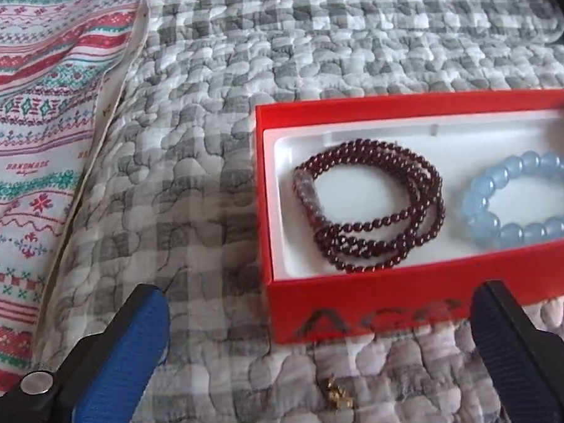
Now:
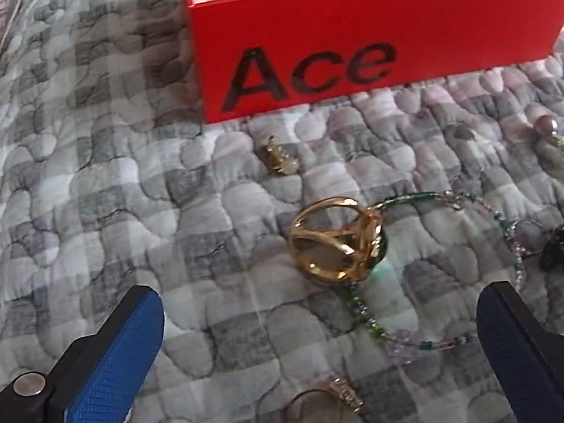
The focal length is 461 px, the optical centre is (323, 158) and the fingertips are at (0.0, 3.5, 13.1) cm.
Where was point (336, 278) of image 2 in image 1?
out of view
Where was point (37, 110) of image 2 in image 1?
[117, 288]
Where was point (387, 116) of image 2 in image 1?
[444, 355]
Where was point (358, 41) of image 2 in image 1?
[426, 299]
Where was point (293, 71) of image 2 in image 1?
[360, 320]
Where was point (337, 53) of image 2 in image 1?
[403, 309]
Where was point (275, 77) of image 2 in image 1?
[343, 323]
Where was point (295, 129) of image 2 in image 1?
[356, 360]
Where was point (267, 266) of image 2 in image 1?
out of view
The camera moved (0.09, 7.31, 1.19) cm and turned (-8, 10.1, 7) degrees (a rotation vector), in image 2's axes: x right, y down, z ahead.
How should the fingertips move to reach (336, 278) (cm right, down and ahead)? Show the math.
Same point in image 1: out of view, so can't triangulate
Depth ≈ 14.0 cm
Right of the camera ≈ 0.4 cm
Down from the camera ≈ 3.8 cm
From the fingertips = (right, down, depth) - fingertips = (0.4, 3.8, 14.0) - (0.0, 3.5, 13.1) = (0.4, 0.3, 0.9) cm
Is that point where the fingertips would close? maybe
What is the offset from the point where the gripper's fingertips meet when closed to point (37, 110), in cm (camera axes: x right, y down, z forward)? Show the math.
Same point in image 1: (117, 288)
Lens distortion: too large to triangulate
Depth ≈ 18.2 cm
Right of the camera ≈ -13.1 cm
Down from the camera ≈ -2.2 cm
From the fingertips = (right, down, depth) - fingertips = (-13.1, -2.2, 18.2) - (0.0, 3.5, 13.1) = (-13.1, -5.7, 5.1) cm
Is that point where the fingertips would close? no
